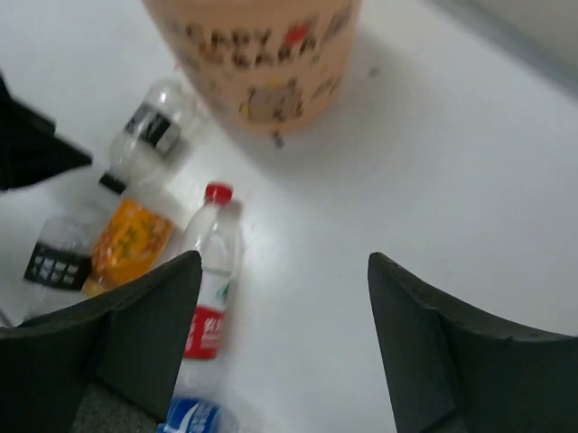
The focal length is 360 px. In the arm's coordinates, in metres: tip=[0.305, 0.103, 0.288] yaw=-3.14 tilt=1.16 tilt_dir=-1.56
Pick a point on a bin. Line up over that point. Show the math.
Bin: at (263, 54)
Spot straight below the gripper: (297, 298)
Gap right in the image ≈ -0.028 m
Gap up in the image ≈ 0.196 m
Image right, in the arm's axes = (cos(yaw), sin(yaw)) = (cos(-3.14), sin(-3.14)) = (-1.000, -0.002)
Image up, in the arm's axes = (-sin(yaw), cos(yaw)) = (0.002, -1.000)
Move = gap right * image right + gap up * image up = -0.028 * (-1.000, -0.002) + 0.196 * (0.002, -1.000) = (0.028, -0.196) m
Goal = tip + move = (0.305, 0.103) + (0.028, -0.196) = (0.333, -0.093) m
Distance to move = sqrt(0.028^2 + (-0.196)^2) = 0.198 m
Lined up to begin with (within 0.02 m)? 0.198 >= 0.02, so no
